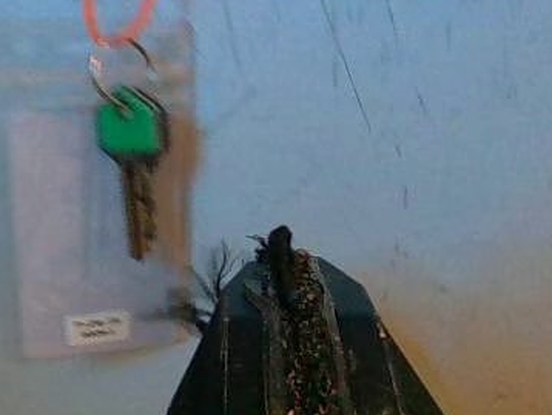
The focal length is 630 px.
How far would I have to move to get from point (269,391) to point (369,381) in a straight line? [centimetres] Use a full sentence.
The straight-line distance between point (269,391) and point (369,381) is 1.3 centimetres.
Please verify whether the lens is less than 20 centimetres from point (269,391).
Yes
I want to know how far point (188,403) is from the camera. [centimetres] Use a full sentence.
Seen from the camera, point (188,403) lies at a depth of 7.7 centimetres.
